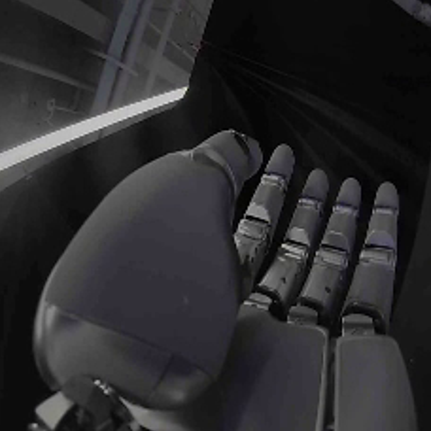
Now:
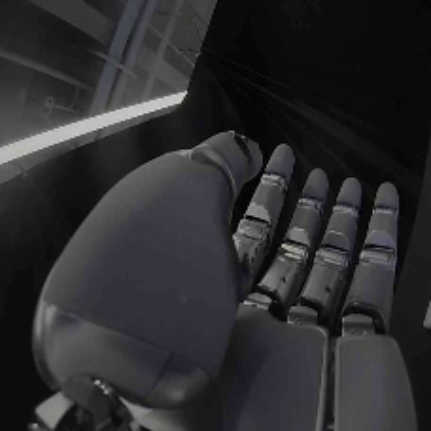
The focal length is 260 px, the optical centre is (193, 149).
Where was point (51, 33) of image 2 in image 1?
[50, 35]
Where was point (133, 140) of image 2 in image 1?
[134, 139]
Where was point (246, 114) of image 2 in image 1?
[248, 103]
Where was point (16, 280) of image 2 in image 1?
[22, 284]
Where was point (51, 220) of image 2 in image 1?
[56, 222]
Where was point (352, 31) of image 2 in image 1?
[352, 17]
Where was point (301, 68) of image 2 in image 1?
[302, 58]
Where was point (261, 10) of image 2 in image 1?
[260, 1]
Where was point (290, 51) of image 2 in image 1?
[290, 41]
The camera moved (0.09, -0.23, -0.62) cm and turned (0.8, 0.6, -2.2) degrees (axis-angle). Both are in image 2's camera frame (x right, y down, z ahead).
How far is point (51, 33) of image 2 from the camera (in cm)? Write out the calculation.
In image 1: (50, 35)
Lens distortion: too large to triangulate
Depth by eye ≈ 191.8 cm
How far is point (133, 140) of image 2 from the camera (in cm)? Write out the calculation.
In image 1: (134, 139)
Lens distortion: small
With the camera's turn undone = (134, 139) rotated by (-0.8, -0.6, 2.2) degrees = (132, 140)
Parallax in x = 132 - 133 = -1 px, too small to triangulate
Depth by eye ≈ 111.3 cm
